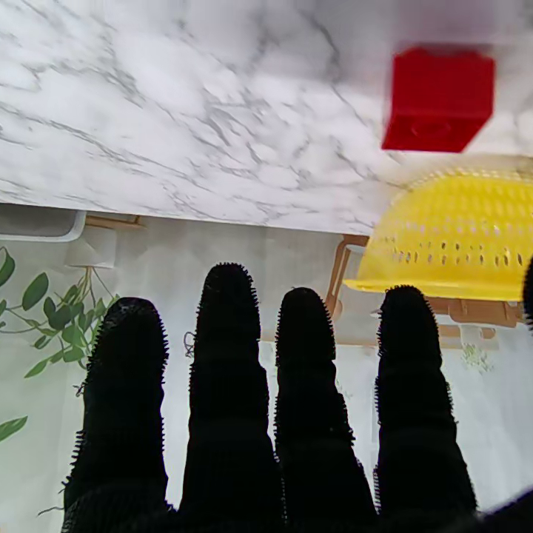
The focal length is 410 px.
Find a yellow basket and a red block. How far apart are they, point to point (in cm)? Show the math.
Yellow basket: pixel (464, 228), depth ≈ 22.0 cm
Red block: pixel (444, 80), depth ≈ 12.8 cm
Offset across the image ≈ 5.4 cm
Depth offset = 22.0 − 12.8 = 9.2 cm
Straight-line distance = √(offset across the image² + depth offset²) = √(5.4² + 9.2²) = 10.7 cm
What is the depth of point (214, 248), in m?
0.692
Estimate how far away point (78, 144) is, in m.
0.240
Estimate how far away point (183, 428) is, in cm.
62.4
